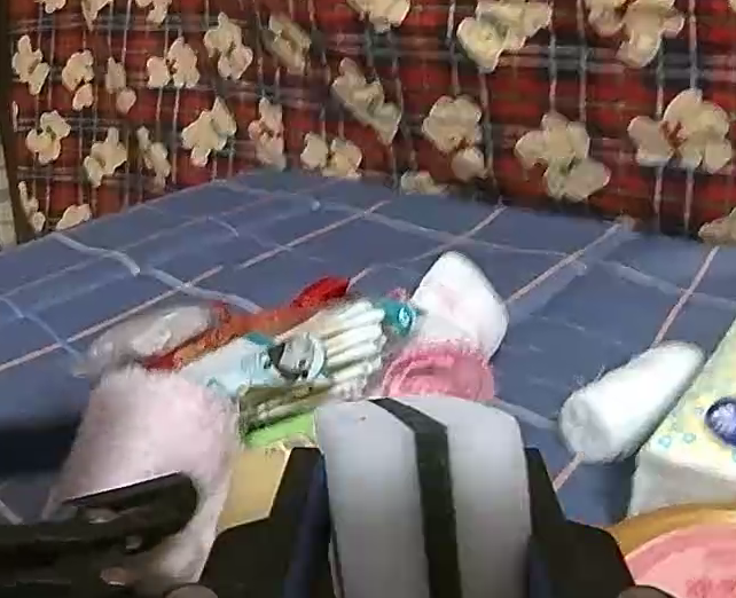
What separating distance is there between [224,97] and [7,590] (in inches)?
27.64

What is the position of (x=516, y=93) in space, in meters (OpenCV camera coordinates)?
(0.114, -0.160, 0.523)

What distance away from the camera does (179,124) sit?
0.796m

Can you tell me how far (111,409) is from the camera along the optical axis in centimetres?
20.9

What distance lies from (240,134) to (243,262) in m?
0.330

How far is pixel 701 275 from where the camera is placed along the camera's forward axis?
0.442m

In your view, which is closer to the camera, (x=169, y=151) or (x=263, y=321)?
(x=263, y=321)

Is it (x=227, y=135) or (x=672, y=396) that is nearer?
(x=672, y=396)

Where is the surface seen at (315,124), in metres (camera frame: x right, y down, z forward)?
(-0.053, -0.173, 0.686)

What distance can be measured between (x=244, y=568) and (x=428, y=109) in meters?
0.534

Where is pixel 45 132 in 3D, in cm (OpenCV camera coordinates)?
(-45.4, -23.0, 89.4)

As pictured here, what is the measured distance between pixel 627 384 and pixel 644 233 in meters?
0.273

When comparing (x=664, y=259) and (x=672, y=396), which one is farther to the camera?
(x=664, y=259)

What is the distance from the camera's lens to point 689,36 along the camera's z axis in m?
0.427

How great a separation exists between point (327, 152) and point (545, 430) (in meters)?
0.463

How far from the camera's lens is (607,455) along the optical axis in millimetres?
264

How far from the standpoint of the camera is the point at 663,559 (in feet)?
0.502

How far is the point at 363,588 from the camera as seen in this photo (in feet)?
0.302

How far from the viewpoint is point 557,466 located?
268mm

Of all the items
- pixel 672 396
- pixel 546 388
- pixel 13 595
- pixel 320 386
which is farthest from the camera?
pixel 546 388

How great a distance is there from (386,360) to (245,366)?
0.181ft

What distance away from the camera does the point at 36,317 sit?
0.394 meters

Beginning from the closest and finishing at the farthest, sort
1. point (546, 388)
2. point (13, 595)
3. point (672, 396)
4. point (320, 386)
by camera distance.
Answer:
1. point (13, 595)
2. point (320, 386)
3. point (672, 396)
4. point (546, 388)
